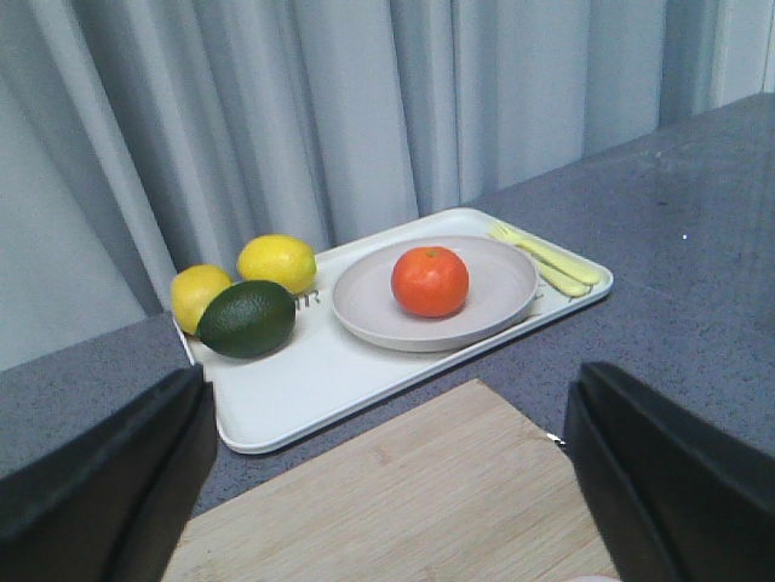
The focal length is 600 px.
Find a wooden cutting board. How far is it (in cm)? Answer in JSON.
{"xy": [455, 490], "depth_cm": 35.7}
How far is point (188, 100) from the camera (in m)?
0.59
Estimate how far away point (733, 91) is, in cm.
104.2
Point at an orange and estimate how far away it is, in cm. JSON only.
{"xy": [429, 279], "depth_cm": 51.8}
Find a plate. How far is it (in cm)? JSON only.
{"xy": [501, 272], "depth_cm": 60.3}
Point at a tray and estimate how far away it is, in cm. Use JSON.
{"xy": [275, 399], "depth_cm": 47.3}
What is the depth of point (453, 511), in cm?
34.5
